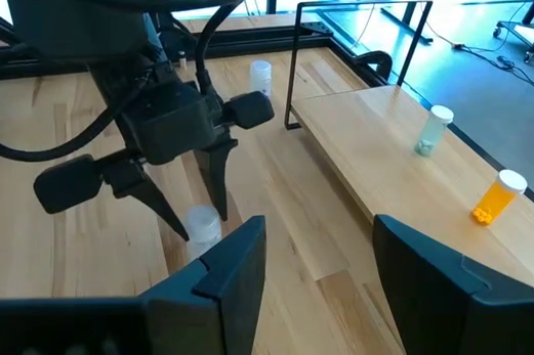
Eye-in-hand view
What is the fingertip distance to the orange bottle located at x=508, y=186?
[A] 28.1 cm
[B] 16.9 cm
[C] 46.6 cm
[D] 77.3 cm
[A] 28.1 cm

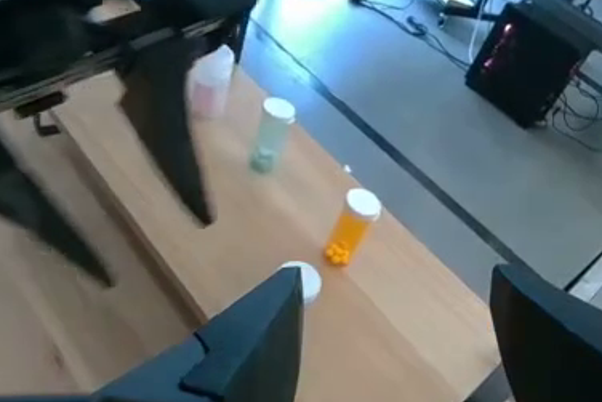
What is the fingertip distance to the white round cap located at x=362, y=199?
[A] 15.5 cm
[B] 26.4 cm
[B] 26.4 cm

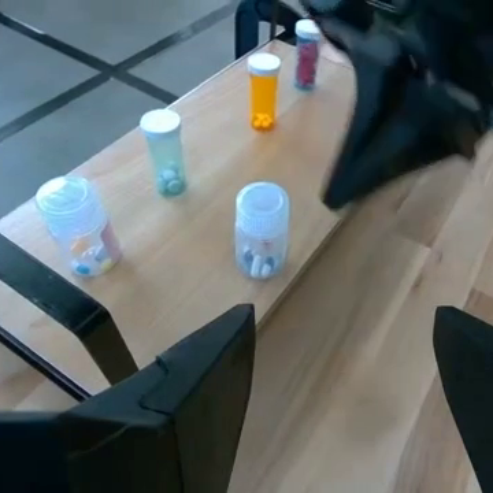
What is the fingertip distance to the white cap located at x=262, y=199?
[A] 7.7 cm
[B] 16.7 cm
[C] 36.2 cm
[D] 3.5 cm
[B] 16.7 cm

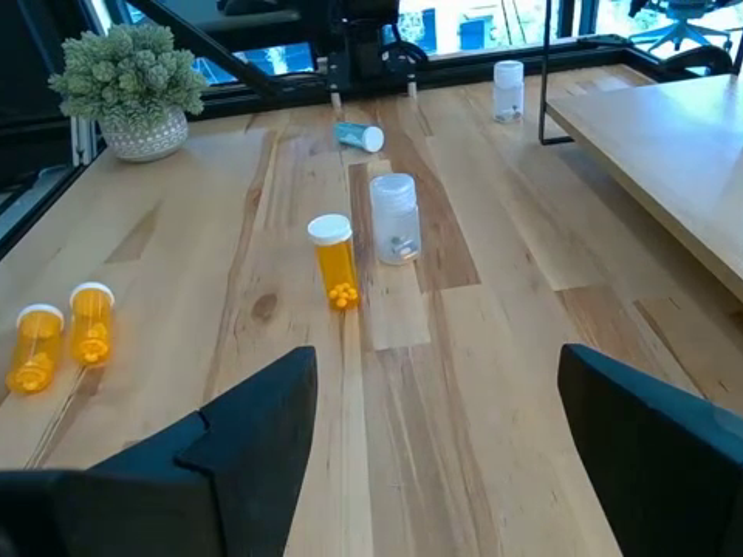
What is the fingertip distance to the white cap located at x=328, y=229?
[A] 30.5 cm
[B] 10.5 cm
[C] 21.4 cm
[D] 15.0 cm
[C] 21.4 cm

